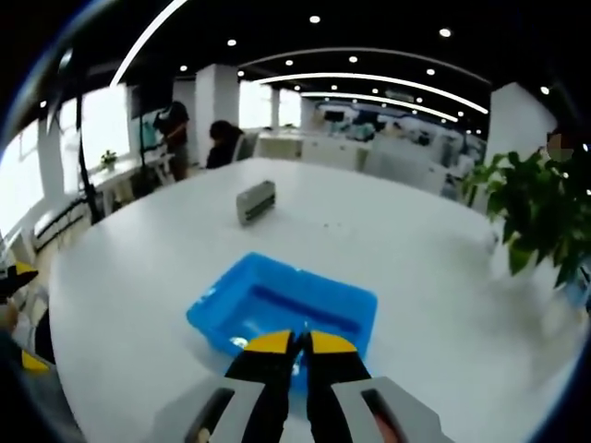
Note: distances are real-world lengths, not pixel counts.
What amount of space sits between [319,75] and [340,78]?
883 millimetres

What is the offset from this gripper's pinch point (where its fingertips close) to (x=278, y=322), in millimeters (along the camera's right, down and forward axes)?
(-28, 44, 96)

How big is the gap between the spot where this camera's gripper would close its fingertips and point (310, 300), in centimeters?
11.0

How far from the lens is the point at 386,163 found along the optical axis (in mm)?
1258

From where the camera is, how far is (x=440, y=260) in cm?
32.7

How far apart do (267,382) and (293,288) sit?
18.3cm

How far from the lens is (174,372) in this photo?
0.14 metres

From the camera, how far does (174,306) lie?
224mm

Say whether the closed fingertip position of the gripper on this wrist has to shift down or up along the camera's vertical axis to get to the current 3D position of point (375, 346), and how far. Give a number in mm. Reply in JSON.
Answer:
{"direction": "down", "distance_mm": 70}

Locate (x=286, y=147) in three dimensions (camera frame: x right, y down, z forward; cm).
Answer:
(-20.5, -163.2, 334.7)

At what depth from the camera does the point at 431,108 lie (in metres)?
3.33

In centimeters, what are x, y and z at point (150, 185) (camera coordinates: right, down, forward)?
(-162.1, -56.2, 166.8)

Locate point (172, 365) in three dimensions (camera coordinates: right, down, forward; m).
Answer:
(-0.143, 0.147, 0.152)

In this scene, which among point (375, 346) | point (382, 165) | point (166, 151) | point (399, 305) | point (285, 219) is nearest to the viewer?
point (375, 346)

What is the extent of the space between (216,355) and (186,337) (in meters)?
0.05

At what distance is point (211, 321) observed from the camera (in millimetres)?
195

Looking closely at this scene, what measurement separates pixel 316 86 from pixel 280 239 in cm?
595.9

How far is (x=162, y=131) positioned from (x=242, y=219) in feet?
7.30

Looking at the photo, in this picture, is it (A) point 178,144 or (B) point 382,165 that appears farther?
(A) point 178,144

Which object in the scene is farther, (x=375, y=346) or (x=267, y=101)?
(x=267, y=101)

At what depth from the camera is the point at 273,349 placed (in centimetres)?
7.9

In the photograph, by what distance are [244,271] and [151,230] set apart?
0.33 meters

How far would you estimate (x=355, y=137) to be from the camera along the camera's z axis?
455.0cm

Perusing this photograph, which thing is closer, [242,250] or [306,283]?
[306,283]

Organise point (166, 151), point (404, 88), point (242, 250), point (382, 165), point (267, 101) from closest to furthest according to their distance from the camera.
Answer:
point (242, 250)
point (382, 165)
point (166, 151)
point (404, 88)
point (267, 101)

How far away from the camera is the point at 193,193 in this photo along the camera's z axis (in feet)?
1.92

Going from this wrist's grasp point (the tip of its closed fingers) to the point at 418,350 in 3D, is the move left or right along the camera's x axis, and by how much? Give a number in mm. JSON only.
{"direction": "right", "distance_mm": 146}
